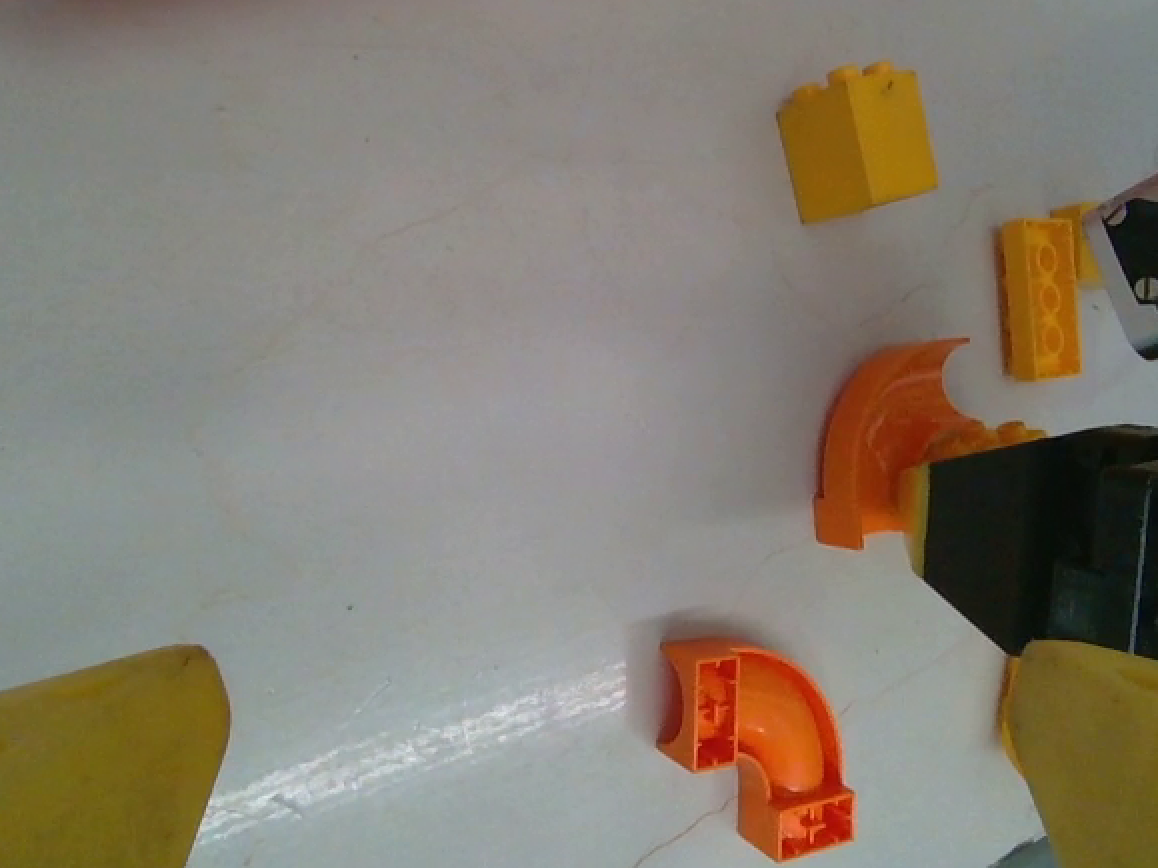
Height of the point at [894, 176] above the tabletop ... 1.2 in.
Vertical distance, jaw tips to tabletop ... 4.6 in.
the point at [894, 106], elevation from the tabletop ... 1.2 in.
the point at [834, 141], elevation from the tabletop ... 0.8 in.
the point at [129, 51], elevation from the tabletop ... 0.0 in.
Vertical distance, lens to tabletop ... 7.8 in.
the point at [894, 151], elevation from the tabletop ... 1.2 in.
